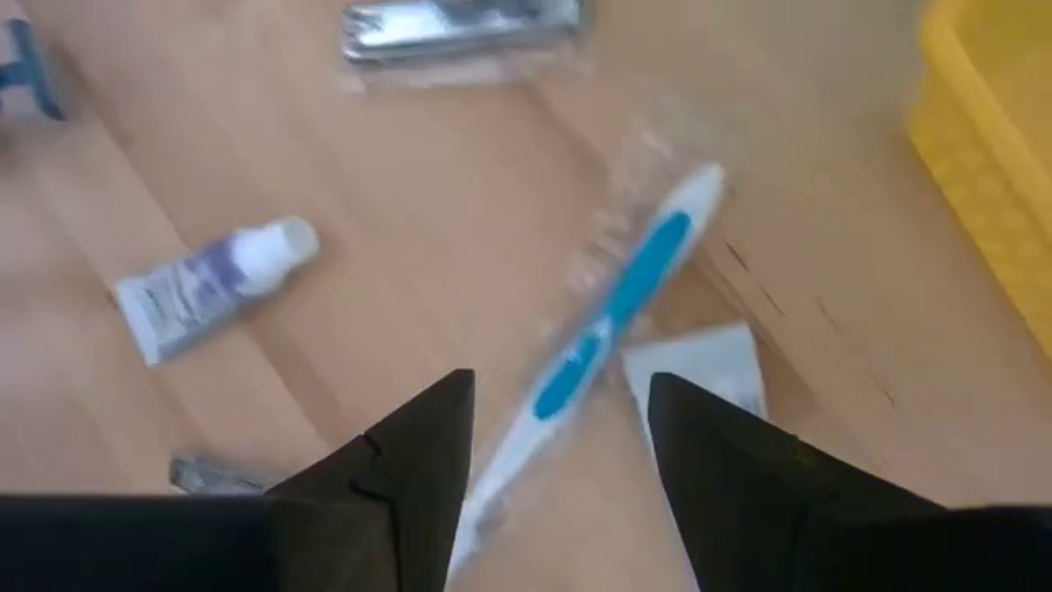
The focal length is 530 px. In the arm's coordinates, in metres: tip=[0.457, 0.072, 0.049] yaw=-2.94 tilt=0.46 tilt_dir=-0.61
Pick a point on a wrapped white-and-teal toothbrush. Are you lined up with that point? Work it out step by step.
Wrapped white-and-teal toothbrush: pixel (612, 321)
Going straight down, the gripper lands at: (613, 356)
Offset right in the picture ~ -0.001 m
Offset up in the picture ~ 0.010 m
Picture right, in the arm's axes = (cos(yaw), sin(yaw)) = (cos(-2.94), sin(-2.94)) = (-0.980, -0.200)
Picture up, in the arm's axes = (-sin(yaw), cos(yaw)) = (0.200, -0.980)
Move = offset right * picture right + offset up * picture up = -0.001 * (-0.980, -0.200) + 0.010 * (0.200, -0.980) = (0.003, -0.010) m
Target = tip + move = (0.457, 0.072) + (0.003, -0.010) = (0.460, 0.062) m
Distance to move = sqrt(0.003**2 + (-0.010)**2) = 0.010 m
Lined up (within 0.02 m)? 0.010 < 0.02, so yes
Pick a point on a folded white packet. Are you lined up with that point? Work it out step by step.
Folded white packet: pixel (699, 365)
Going straight down, the gripper lands at: (613, 356)
Offset right in the picture ~ 0.024 m
Offset up in the picture ~ -0.002 m
Picture right, in the arm's axes = (cos(yaw), sin(yaw)) = (cos(-2.94), sin(-2.94)) = (-0.980, -0.200)
Picture up, in the arm's axes = (-sin(yaw), cos(yaw)) = (0.200, -0.980)
Move = offset right * picture right + offset up * picture up = 0.024 * (-0.980, -0.200) + (-0.002) * (0.200, -0.980) = (-0.024, -0.003) m
Target = tip + move = (0.457, 0.072) + (-0.024, -0.003) = (0.433, 0.069) m
Distance to move = sqrt((-0.024)**2 + (-0.003)**2) = 0.024 m
Lined up (within 0.02 m)? 0.024 >= 0.02, so no
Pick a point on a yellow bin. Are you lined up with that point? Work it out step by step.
Yellow bin: pixel (995, 148)
Going straight down, the gripper lands at: (613, 356)
Offset right in the picture ~ 0.078 m
Offset up in the picture ~ 0.047 m
Picture right, in the arm's axes = (cos(yaw), sin(yaw)) = (cos(-2.94), sin(-2.94)) = (-0.980, -0.200)
Picture up, in the arm's axes = (-sin(yaw), cos(yaw)) = (0.200, -0.980)
Move = offset right * picture right + offset up * picture up = 0.078 * (-0.980, -0.200) + 0.047 * (0.200, -0.980) = (-0.067, -0.062) m
Target = tip + move = (0.457, 0.072) + (-0.067, -0.062) = (0.390, 0.010) m
Distance to move = sqrt((-0.067)**2 + (-0.062)**2) = 0.091 m
Lined up (within 0.02 m)? 0.091 >= 0.02, so no
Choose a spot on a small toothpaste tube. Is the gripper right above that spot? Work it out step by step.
Small toothpaste tube: pixel (216, 283)
Going straight down, the gripper lands at: (613, 356)
Offset right in the picture ~ -0.138 m
Offset up in the picture ~ 0.021 m
Picture right, in the arm's axes = (cos(yaw), sin(yaw)) = (cos(-2.94), sin(-2.94)) = (-0.980, -0.200)
Picture up, in the arm's axes = (-sin(yaw), cos(yaw)) = (0.200, -0.980)
Move = offset right * picture right + offset up * picture up = -0.138 * (-0.980, -0.200) + 0.021 * (0.200, -0.980) = (0.139, 0.007) m
Target = tip + move = (0.457, 0.072) + (0.139, 0.007) = (0.596, 0.079) m
Distance to move = sqrt(0.139**2 + 0.007**2) = 0.139 m
Lined up (within 0.02 m)? 0.139 >= 0.02, so no
